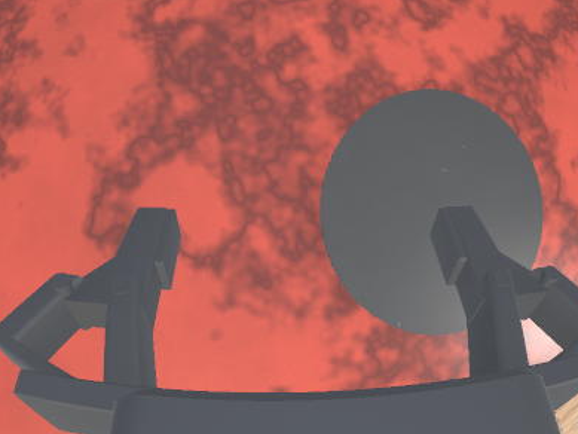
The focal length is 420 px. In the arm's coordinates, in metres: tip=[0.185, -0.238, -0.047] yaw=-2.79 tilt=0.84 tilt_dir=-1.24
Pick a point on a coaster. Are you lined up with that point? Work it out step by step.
Coaster: at (404, 193)
Where the gripper would land if it went straight down: (296, 227)
Error right in the image ≈ 0.041 m
Error up in the image ≈ 0.011 m
Image right, in the arm's axes = (cos(yaw), sin(yaw)) = (cos(-2.79), sin(-2.79)) = (-0.939, -0.344)
Image up, in the arm's axes = (-sin(yaw), cos(yaw)) = (0.344, -0.939)
Move = error right * image right + error up * image up = 0.041 * (-0.939, -0.344) + 0.011 * (0.344, -0.939) = (-0.035, -0.024) m
New position = tip + move = (0.185, -0.238) + (-0.035, -0.024) = (0.150, -0.262) m
Length of the move = sqrt((-0.035)^2 + (-0.024)^2) = 0.042 m
Lined up (within 0.02 m)? 0.042 >= 0.02, so no
